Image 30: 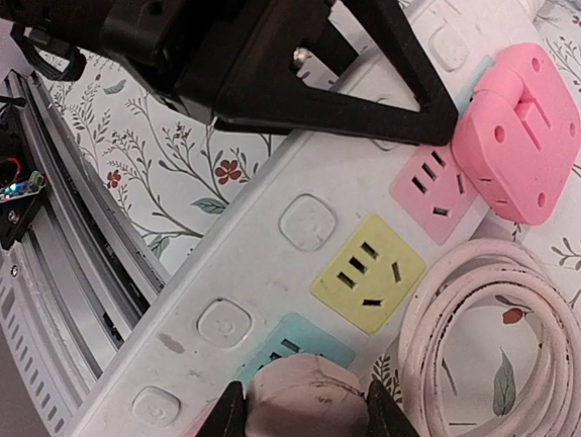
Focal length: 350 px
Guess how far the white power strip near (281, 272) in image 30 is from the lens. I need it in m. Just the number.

0.105

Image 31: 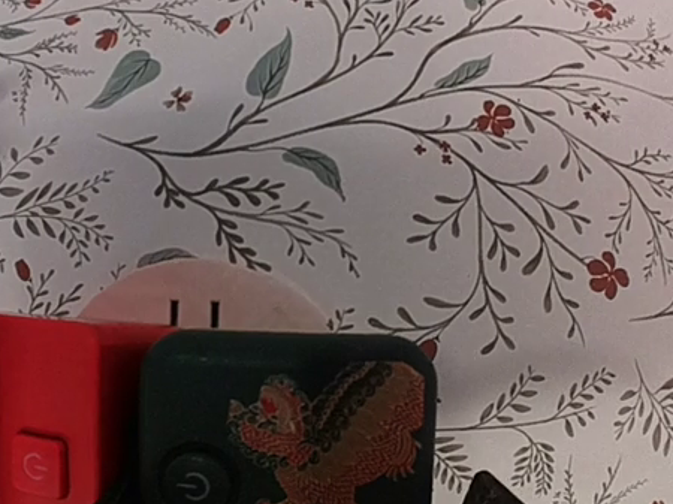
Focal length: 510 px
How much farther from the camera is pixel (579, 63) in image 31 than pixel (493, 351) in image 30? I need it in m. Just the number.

0.067

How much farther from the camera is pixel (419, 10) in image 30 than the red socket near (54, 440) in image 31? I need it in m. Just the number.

0.027

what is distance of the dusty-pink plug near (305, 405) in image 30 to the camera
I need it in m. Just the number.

0.073

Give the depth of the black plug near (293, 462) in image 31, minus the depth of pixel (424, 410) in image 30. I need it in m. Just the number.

-0.025

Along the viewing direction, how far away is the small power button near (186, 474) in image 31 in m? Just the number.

0.080

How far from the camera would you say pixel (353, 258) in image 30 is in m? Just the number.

0.110

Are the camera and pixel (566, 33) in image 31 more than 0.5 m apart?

No

